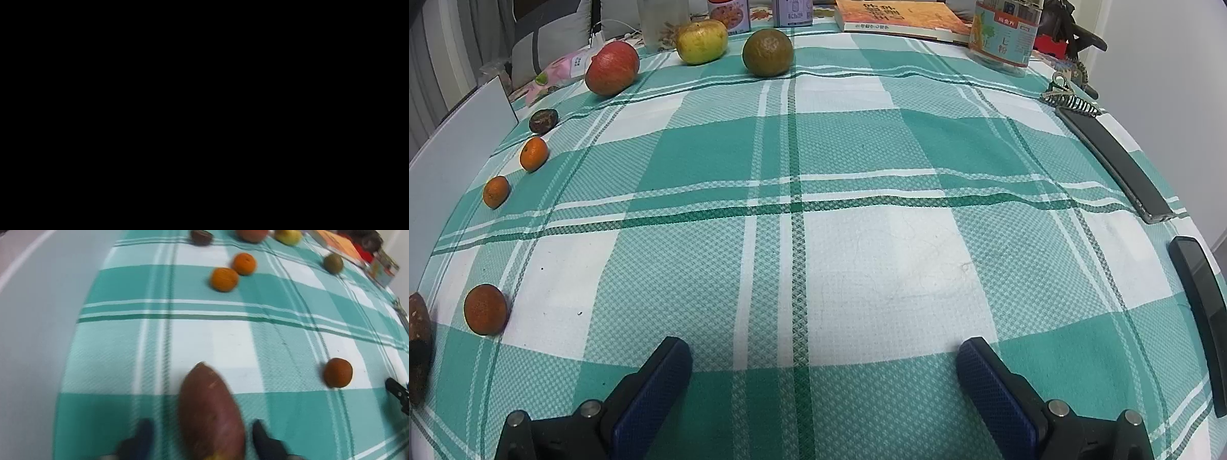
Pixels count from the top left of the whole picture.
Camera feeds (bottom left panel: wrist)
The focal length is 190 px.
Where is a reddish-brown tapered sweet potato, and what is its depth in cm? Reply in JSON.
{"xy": [210, 431], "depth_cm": 9.8}
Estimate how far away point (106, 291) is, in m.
0.19
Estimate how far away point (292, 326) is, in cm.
19.0
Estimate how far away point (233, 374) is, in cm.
15.5
